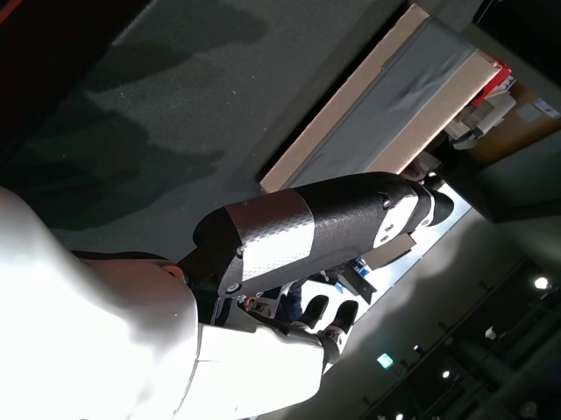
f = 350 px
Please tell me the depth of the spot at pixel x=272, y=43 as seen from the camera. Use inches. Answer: It's about 7.3 in away.
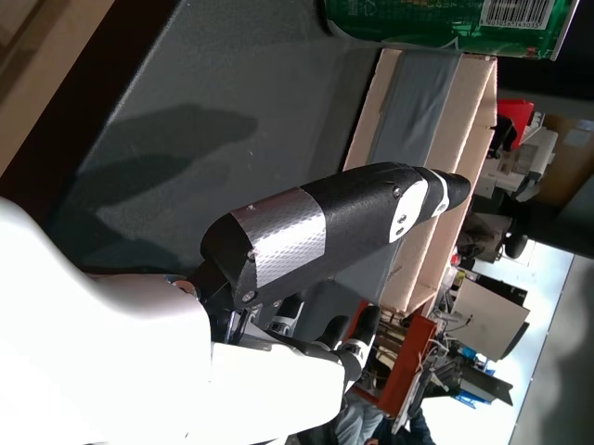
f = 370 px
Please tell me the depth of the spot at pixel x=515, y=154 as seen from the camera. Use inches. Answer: It's about 122.8 in away.
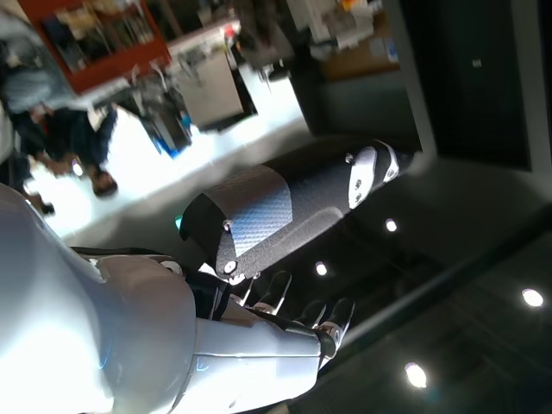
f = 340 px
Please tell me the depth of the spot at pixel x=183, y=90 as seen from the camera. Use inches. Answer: It's about 68.4 in away.
